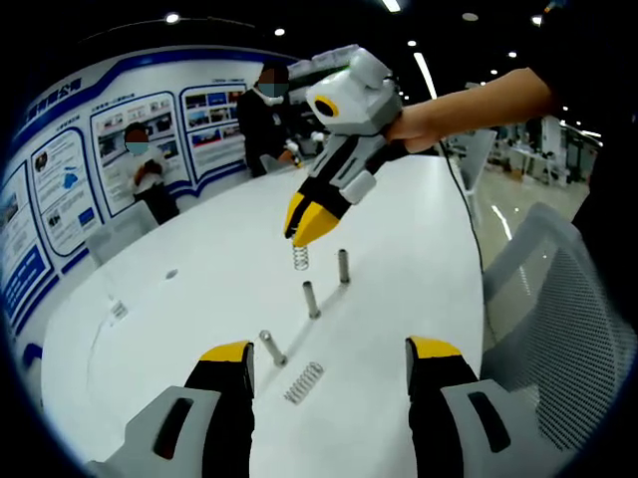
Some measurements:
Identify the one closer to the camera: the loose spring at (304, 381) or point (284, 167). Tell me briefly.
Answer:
That would be the loose spring at (304, 381).
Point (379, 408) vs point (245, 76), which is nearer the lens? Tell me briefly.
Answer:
Point (379, 408), it seems.
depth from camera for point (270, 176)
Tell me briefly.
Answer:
Looks like 124 centimeters.
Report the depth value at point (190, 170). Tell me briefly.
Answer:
Looks like 181 centimeters.
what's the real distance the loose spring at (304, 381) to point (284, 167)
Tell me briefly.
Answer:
It's about 149 centimeters.
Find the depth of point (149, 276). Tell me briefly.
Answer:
Its depth is about 42 centimeters.
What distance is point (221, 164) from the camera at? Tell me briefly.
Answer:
I'd estimate 213 centimeters.
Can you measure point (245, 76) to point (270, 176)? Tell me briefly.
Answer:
Roughly 204 centimeters in a straight line.
